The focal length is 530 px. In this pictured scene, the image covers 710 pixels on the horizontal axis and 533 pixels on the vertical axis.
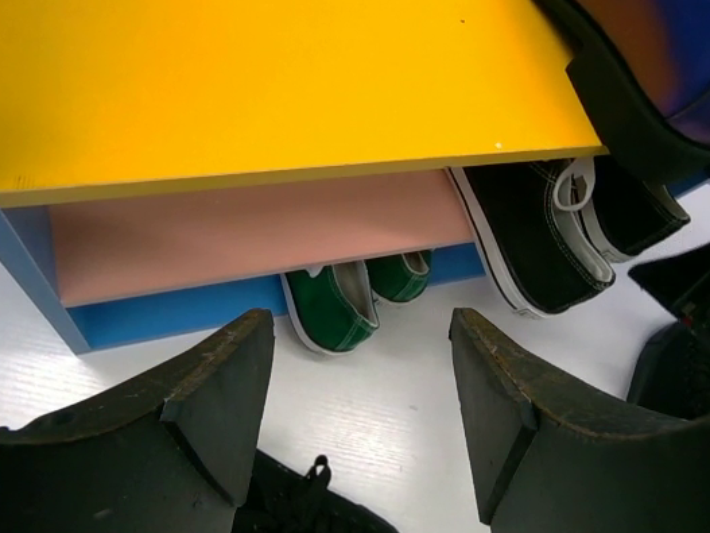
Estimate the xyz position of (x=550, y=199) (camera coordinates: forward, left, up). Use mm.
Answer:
(347, -131, 45)

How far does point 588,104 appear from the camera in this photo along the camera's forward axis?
0.946 feet

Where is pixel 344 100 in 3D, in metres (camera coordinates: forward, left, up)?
(0.241, 0.005, 0.076)

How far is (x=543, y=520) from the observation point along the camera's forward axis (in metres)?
0.070

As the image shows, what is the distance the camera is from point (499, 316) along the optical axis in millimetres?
552

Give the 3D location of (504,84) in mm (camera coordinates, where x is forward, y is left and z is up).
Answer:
(278, -81, 98)

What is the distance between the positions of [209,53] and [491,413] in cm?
19.6

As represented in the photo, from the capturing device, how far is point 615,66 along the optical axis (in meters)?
0.270

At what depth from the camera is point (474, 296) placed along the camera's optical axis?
0.551 metres

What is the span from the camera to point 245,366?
0.399ft

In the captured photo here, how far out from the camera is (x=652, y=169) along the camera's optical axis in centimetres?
27.7

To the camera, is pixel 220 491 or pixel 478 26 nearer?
pixel 220 491

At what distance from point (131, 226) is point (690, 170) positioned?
322 mm

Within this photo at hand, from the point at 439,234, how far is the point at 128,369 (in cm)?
26.7

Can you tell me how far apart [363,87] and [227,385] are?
180mm

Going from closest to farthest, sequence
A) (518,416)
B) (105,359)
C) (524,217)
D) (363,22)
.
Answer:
(518,416)
(363,22)
(524,217)
(105,359)

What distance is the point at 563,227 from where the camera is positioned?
353 millimetres

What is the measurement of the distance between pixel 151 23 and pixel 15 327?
29.7 centimetres

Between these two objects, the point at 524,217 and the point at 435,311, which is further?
the point at 435,311

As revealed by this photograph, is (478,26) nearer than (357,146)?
No

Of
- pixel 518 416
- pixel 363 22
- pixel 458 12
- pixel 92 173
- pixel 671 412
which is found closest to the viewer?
pixel 518 416

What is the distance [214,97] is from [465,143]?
11.8cm

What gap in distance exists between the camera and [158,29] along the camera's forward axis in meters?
0.224
